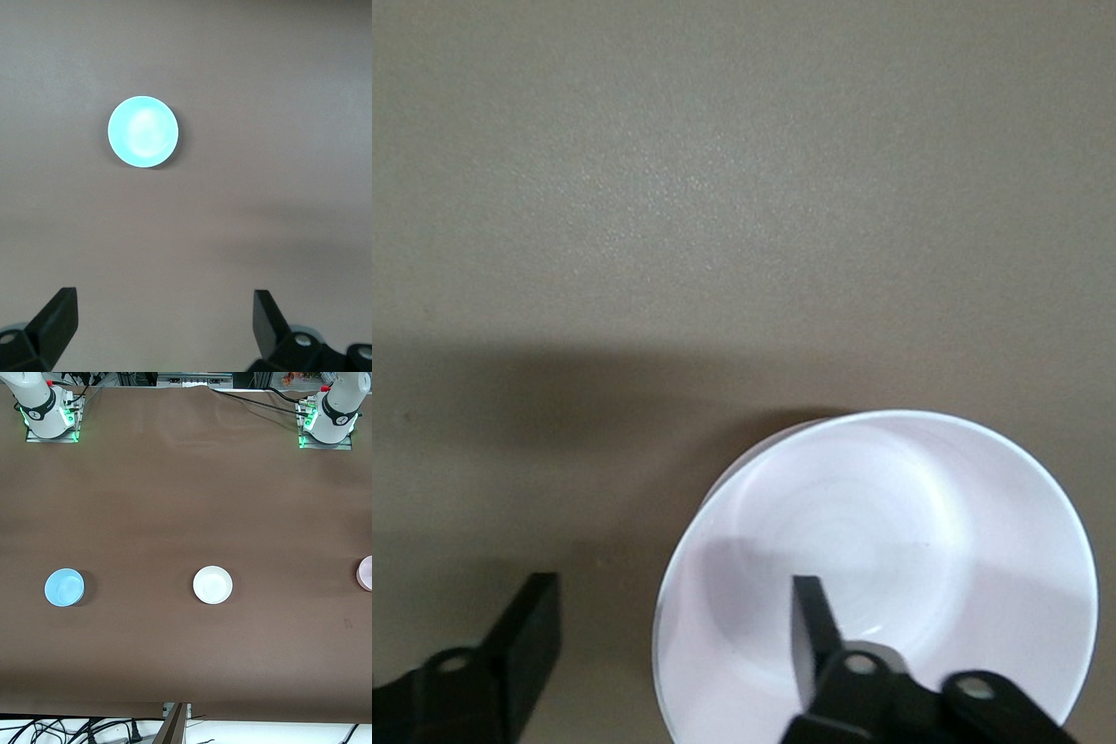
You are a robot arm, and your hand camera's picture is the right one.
### How distant is the bowl at (914, 537) from the gripper fingertips, in cm? No need to be exact.
8 cm.

